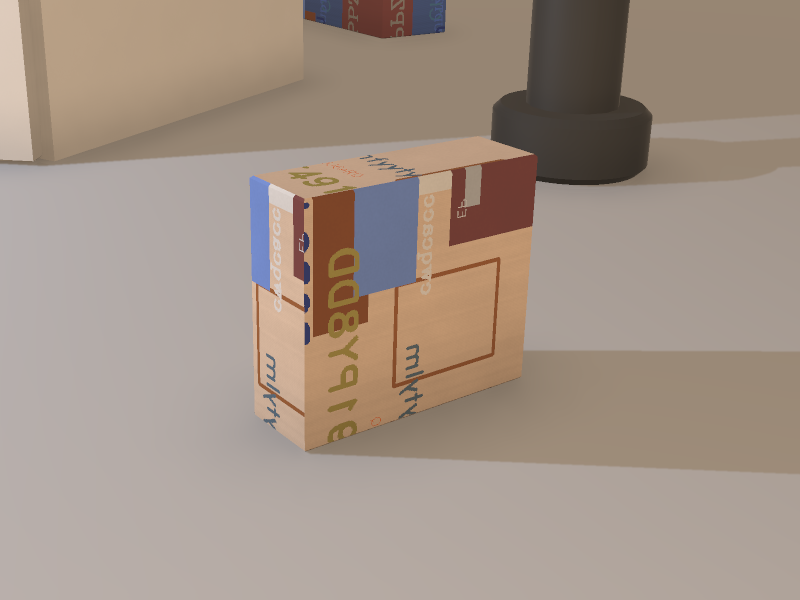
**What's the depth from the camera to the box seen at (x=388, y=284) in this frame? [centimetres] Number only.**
34.7

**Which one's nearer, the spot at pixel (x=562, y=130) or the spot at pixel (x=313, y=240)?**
spot at pixel (x=313, y=240)

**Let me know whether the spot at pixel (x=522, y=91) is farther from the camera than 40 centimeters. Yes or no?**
Yes.

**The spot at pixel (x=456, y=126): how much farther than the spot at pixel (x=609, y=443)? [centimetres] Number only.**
37.3

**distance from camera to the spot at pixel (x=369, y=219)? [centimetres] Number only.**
33.5

